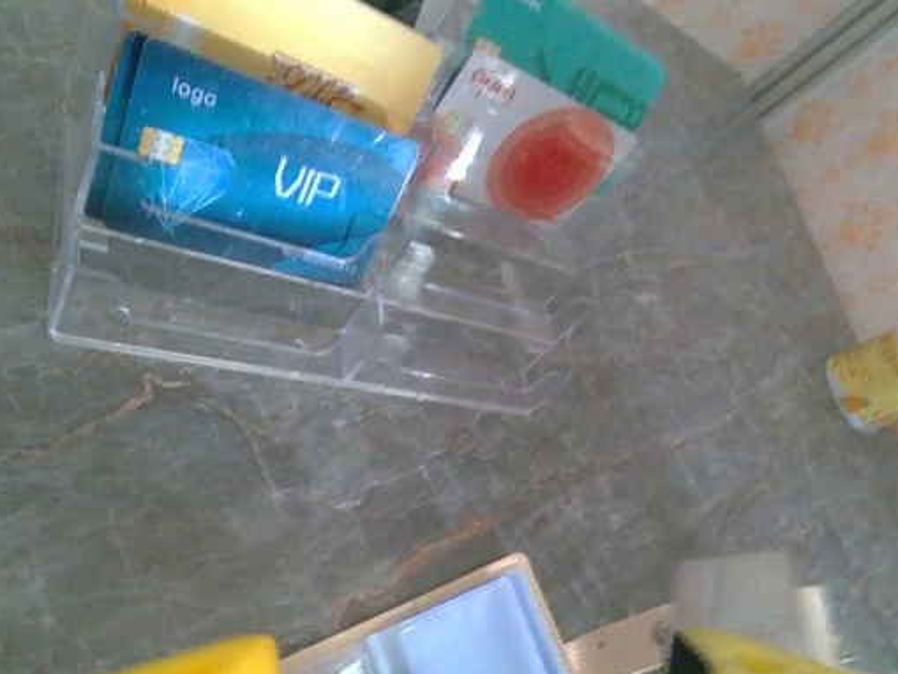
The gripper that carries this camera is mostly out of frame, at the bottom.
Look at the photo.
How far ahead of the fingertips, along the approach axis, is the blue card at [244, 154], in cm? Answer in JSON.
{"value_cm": 14.5}
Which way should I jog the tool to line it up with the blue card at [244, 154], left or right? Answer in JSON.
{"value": "left"}
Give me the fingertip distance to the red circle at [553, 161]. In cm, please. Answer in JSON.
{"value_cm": 22.3}
